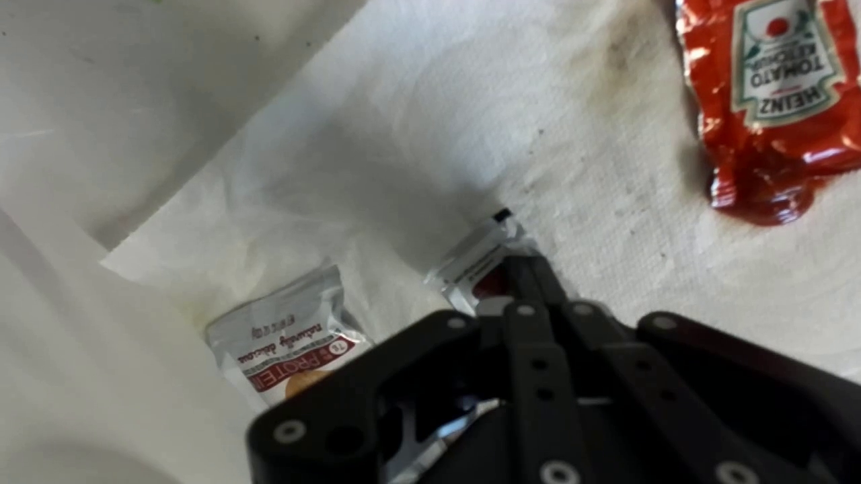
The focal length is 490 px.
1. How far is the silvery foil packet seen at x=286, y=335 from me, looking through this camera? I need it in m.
0.186 m
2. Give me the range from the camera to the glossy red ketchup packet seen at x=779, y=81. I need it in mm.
133 mm
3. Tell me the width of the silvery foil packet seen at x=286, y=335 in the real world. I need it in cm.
3.3 cm
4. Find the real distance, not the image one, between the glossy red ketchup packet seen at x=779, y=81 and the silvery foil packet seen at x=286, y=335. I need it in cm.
17.6 cm
